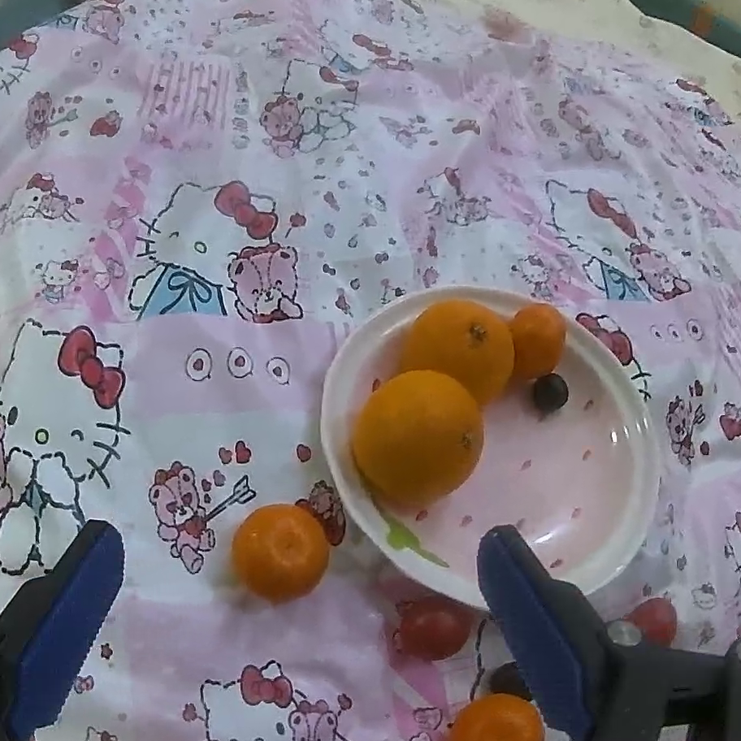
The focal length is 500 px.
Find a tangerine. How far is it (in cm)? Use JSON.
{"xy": [419, 432], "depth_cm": 21.4}
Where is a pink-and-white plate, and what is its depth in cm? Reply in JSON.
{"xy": [573, 476], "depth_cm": 26.0}
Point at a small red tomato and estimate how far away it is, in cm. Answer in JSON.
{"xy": [433, 623], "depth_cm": 20.3}
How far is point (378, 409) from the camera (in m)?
0.227
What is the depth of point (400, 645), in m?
0.214
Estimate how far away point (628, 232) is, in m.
0.358
